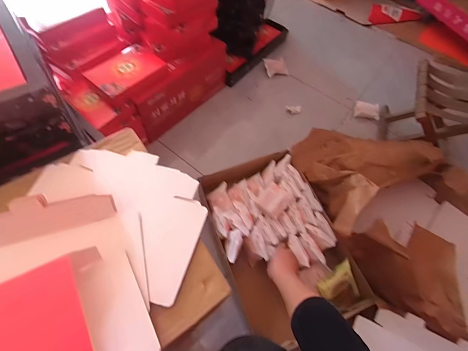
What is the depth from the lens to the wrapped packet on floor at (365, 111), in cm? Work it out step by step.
Edges: (353, 108), (379, 112)
True size across the line of sight ≈ 10.3 cm
Size in the image = √((379 - 353)² + (112 - 108)²) = 26 px
Focal length ≈ 270 px
Depth = focal length · true size / size in the image = 270 · 10.3 / 26 = 107.0 cm
